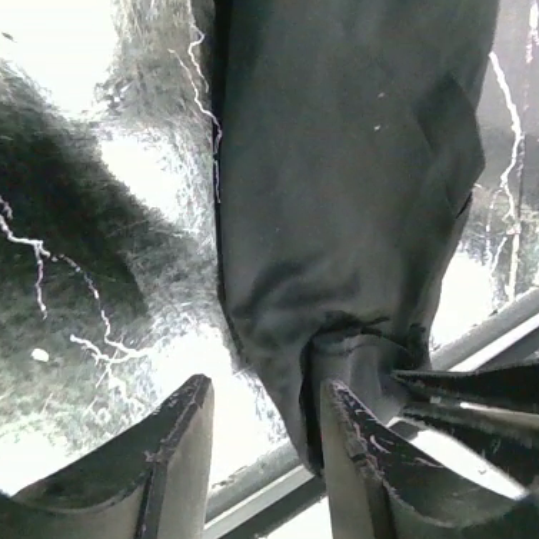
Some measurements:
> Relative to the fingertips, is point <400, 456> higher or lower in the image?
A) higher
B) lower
B
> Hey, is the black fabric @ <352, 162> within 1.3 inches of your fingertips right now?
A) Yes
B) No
B
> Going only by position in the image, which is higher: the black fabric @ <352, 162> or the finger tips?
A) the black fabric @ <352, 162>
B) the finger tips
A
